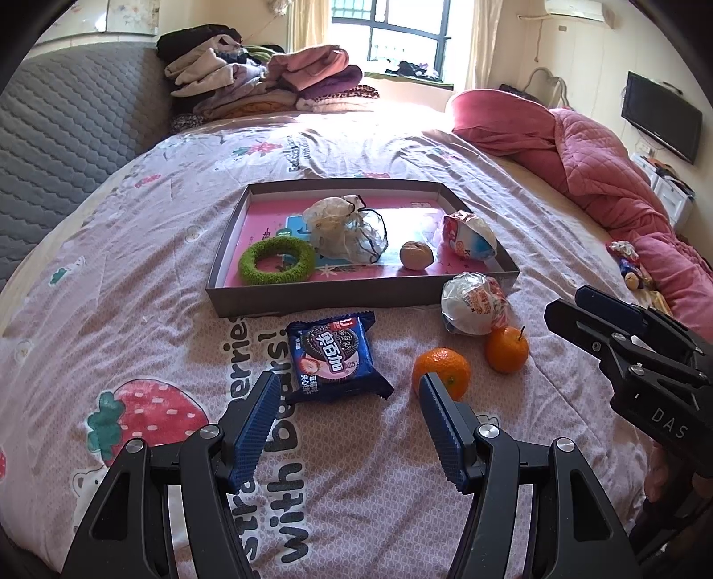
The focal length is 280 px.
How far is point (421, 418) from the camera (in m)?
0.172
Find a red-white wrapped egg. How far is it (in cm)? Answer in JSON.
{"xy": [475, 303], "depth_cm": 19.1}
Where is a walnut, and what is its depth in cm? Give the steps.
Position in the image: (415, 255)
Edge pixels: (399, 255), (434, 255)
Size in pixels = 434 - 399 = 35 px
Real size ≈ 3.5 cm
Depth = focal length × real size / size in pixels = 280 × 3.5 / 35 = 28.0 cm
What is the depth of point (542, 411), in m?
0.175
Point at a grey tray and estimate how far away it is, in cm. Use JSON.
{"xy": [357, 299], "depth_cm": 23.4}
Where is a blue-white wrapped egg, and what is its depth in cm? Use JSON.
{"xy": [470, 236], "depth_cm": 26.4}
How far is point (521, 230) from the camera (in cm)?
35.5
